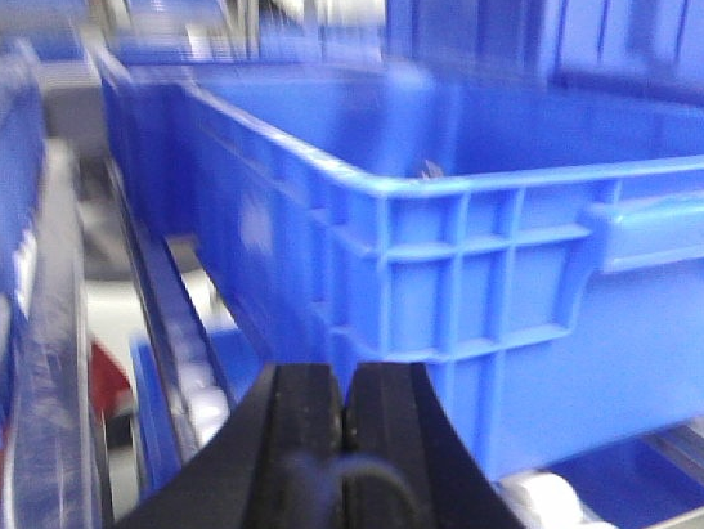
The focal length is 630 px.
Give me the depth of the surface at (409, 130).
Around 70.8 centimeters
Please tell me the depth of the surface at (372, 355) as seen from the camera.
Around 27.9 centimeters
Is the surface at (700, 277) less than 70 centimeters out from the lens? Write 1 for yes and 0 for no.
1
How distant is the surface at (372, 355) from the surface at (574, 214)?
Around 10.7 centimeters
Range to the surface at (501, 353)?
Around 29.4 centimeters
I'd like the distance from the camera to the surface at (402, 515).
Around 7.6 centimeters
